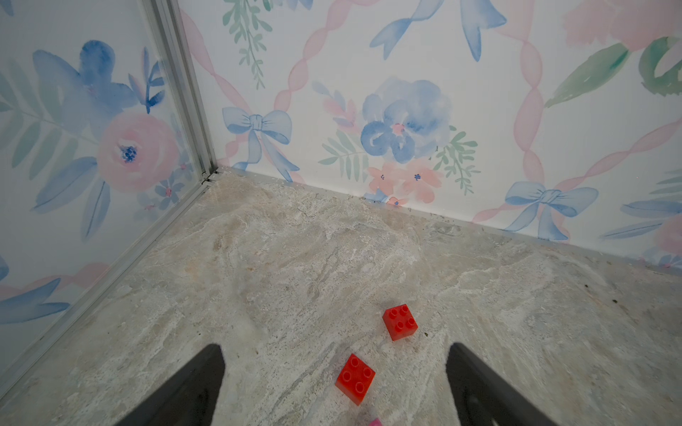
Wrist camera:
the small square red plastic brick at column 356, row 376 horizontal offset from tool tip: right by 2.2 cm
gripper line to the small square red plastic brick at column 356, row 376, vertical (wrist cam): down by 17.0 cm
tool tip to the small square red plastic brick at column 356, row 376 along axis: 9.3 cm
